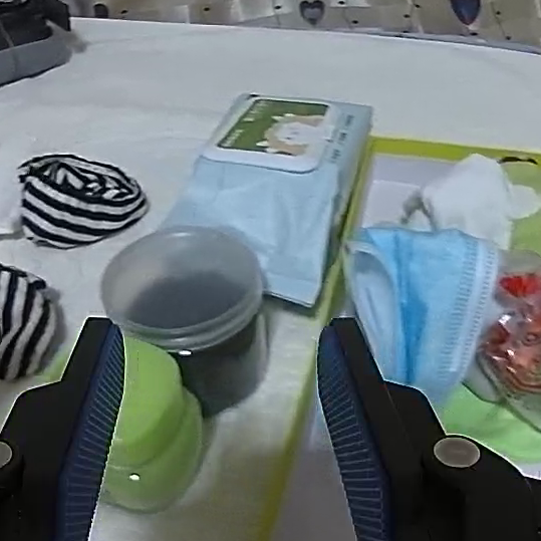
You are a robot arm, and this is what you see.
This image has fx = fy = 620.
- If the left half of the photo were blacked out, could you still see the black-and-white striped cloth at [70, 202]?
- No
- Of two statements, 'the white cloth at [472, 198] is left of the centre' and 'the white cloth at [472, 198] is right of the centre', which is false, the first or the second?
- The first
- If you kept only the pixel columns with index above width / 2, would the white cloth at [472, 198] still be visible?
- Yes
